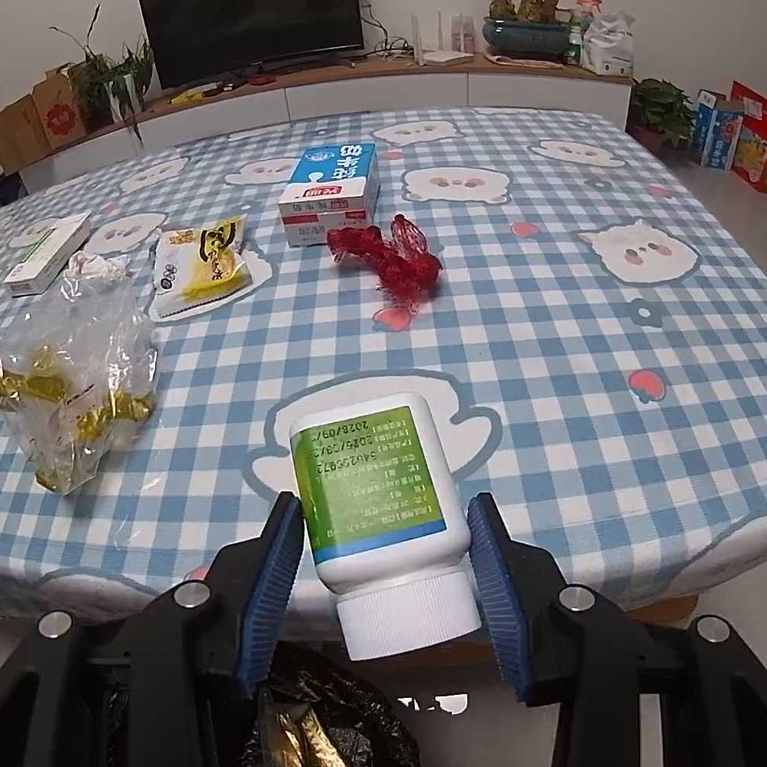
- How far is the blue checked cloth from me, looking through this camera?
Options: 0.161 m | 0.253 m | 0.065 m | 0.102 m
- 0.253 m
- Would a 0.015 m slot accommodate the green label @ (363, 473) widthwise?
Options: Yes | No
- No
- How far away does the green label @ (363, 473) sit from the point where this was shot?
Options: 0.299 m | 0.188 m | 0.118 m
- 0.118 m
